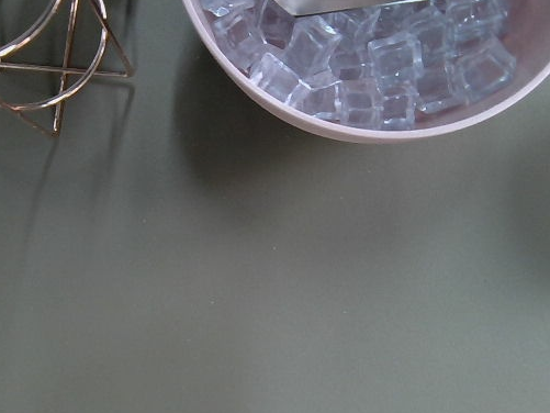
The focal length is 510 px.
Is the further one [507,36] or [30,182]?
[30,182]

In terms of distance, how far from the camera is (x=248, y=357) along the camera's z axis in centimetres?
30.9

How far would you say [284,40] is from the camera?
276 millimetres

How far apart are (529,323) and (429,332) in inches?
2.47

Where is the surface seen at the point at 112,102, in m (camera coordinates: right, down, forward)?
(-0.105, -0.067, 0.324)

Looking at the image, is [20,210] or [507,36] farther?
[20,210]

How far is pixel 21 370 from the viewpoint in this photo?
301mm

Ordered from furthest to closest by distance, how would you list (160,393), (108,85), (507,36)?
1. (108,85)
2. (160,393)
3. (507,36)

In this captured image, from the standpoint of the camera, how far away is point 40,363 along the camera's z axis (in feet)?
0.992

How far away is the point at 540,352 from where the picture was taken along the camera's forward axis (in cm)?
31.8

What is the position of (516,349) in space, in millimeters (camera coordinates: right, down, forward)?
(149, 88, 317)

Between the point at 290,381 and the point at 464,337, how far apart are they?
0.111 meters

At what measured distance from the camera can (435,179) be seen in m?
0.328

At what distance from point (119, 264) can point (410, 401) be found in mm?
197

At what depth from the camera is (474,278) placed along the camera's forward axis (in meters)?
0.322

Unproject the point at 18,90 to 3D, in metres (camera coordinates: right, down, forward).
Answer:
(-0.166, -0.075, 0.322)

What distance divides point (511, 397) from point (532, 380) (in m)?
0.017

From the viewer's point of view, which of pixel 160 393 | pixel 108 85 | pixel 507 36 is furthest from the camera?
pixel 108 85

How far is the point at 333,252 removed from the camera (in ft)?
1.047

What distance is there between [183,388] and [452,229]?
0.636ft

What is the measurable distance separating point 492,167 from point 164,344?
23.5 cm

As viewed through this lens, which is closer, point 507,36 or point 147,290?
point 507,36

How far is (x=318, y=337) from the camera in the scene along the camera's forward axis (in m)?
0.312
